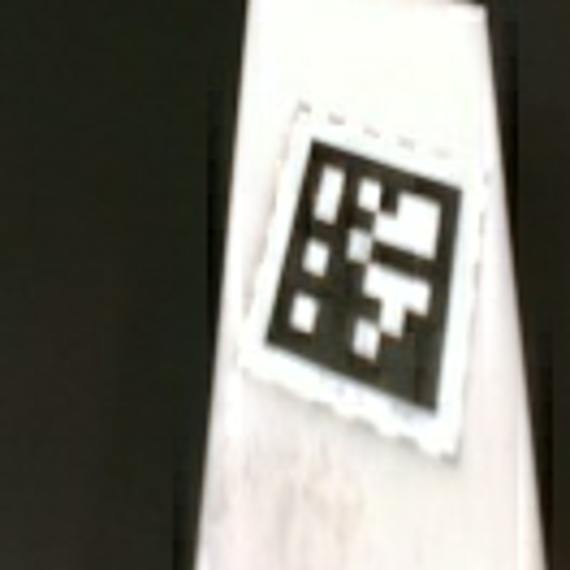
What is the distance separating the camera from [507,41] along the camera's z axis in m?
0.15

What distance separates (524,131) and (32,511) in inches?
3.94

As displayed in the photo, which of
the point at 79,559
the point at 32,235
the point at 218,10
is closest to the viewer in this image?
the point at 79,559

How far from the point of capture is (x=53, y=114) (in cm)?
14.6

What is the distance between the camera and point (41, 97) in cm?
14.8

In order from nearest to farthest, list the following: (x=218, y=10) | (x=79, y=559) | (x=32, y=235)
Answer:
(x=79, y=559)
(x=32, y=235)
(x=218, y=10)

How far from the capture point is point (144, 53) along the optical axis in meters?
0.15

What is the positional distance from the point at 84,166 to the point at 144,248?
0.02 metres

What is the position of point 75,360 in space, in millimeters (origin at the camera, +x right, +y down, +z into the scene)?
(-37, 8, 122)

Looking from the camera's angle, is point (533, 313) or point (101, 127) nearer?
point (533, 313)

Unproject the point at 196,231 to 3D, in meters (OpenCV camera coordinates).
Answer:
(-0.017, -0.006, 0.132)

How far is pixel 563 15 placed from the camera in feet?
0.49

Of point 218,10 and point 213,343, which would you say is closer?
point 213,343

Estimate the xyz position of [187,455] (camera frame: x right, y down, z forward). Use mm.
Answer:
(-16, 16, 114)

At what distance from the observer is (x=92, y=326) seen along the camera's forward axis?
0.410 feet

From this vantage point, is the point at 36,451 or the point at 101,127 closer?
the point at 36,451

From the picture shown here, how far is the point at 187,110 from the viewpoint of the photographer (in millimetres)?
145

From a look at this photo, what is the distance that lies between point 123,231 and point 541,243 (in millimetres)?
80

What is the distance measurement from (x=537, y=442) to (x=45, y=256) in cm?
9.1

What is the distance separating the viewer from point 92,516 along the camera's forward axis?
0.11 metres

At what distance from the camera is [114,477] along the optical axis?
0.371 ft

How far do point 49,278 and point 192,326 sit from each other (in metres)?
0.03

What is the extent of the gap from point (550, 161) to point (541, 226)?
0.034ft
